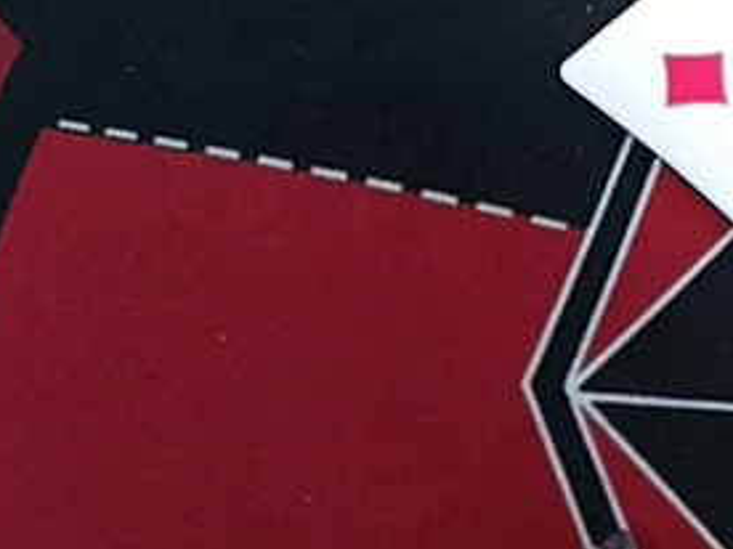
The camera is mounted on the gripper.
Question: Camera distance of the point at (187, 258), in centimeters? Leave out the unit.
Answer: 11.7

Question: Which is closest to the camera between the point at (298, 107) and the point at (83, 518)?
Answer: point at (83, 518)

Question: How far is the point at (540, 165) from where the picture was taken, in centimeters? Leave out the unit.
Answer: 12.4

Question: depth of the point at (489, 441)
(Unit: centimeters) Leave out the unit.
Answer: 10.9

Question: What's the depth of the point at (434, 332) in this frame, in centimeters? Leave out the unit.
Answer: 11.4

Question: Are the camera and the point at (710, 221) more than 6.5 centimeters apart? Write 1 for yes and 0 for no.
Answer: 1

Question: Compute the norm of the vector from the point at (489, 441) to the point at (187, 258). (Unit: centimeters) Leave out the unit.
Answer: 4.6

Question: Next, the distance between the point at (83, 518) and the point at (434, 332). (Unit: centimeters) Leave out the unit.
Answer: 5.0

